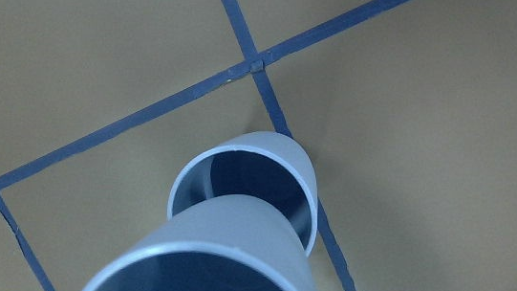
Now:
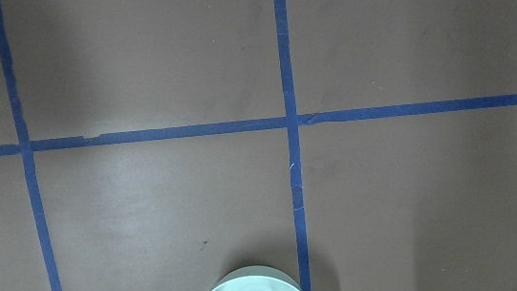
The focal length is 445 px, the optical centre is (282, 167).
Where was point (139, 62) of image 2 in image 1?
[497, 226]
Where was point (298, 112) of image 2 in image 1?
out of view
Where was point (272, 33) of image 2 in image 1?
out of view
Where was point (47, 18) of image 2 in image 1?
[378, 207]
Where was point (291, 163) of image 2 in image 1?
out of view
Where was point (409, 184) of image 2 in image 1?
out of view
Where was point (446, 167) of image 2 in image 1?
out of view
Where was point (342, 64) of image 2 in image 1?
out of view
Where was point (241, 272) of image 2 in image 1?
out of view
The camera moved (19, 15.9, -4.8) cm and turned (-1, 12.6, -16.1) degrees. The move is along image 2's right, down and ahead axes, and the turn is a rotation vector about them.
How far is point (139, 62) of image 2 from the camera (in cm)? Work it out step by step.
Match in image 1: (497, 226)
Lens distortion: small
Corrected for the turn = (497, 226) rotated by (1, -12.6, 16.1) degrees = (366, 254)
Parallax in x = 366 - 139 = 227 px
Pixels from centre = 366 - 282 = 84 px
Depth = (focal length * move right - pixels from centre * move ahead) / parallax = (445 * 19 - 84 * (-4.8)) / 227 = (8455 - (-403.2)) / 227 = 8858.2 / 227 = 39.0 cm
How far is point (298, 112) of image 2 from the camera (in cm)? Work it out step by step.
Match in image 1: out of view, so can't triangulate
Estimated depth: about 40.2 cm
